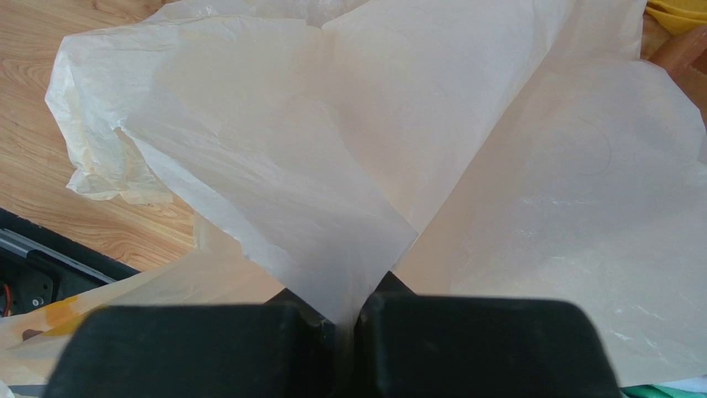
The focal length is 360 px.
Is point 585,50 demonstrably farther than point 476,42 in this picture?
Yes

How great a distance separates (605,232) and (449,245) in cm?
10.5

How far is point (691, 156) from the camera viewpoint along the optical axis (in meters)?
0.230

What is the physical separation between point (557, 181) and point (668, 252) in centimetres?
8.1

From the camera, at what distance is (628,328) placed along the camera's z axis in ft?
0.739

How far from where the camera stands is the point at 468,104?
209 mm

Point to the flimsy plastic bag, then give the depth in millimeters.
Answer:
[514, 208], 252 millimeters

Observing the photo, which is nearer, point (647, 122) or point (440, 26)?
point (440, 26)

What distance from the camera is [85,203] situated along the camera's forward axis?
1.302 ft

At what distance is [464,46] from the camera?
213 mm

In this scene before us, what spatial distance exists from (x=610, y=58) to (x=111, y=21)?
0.437 m

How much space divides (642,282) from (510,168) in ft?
0.363

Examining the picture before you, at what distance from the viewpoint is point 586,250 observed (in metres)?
0.243

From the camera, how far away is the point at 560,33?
23.9 cm

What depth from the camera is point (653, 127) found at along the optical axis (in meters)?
0.237

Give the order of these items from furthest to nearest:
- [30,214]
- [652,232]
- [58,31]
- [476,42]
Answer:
[30,214]
[58,31]
[652,232]
[476,42]

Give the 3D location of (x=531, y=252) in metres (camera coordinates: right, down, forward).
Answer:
(0.128, 0.039, 0.249)

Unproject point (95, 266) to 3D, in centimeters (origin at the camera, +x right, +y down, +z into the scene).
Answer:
(-29.9, 8.1, 41.6)
